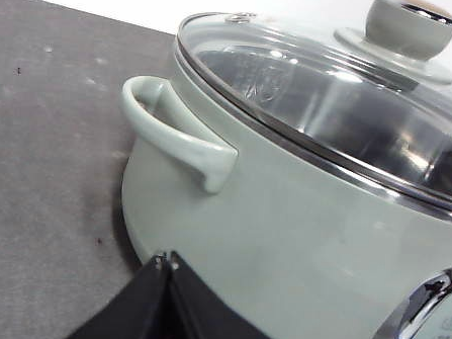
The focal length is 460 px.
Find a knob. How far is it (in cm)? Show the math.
Position in the image: (407, 25)
Edges: (370, 11), (448, 42)
Size in the image = √((448 − 370)² + (42 − 11)²) = 84 px
Actual size ≈ 5.2 cm
Depth = focal length × actual size ÷ size in the image = 460 × 5.2 ÷ 84 = 28.5 cm
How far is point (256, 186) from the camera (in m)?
0.216
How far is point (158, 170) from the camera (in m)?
0.263
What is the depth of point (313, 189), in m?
0.200
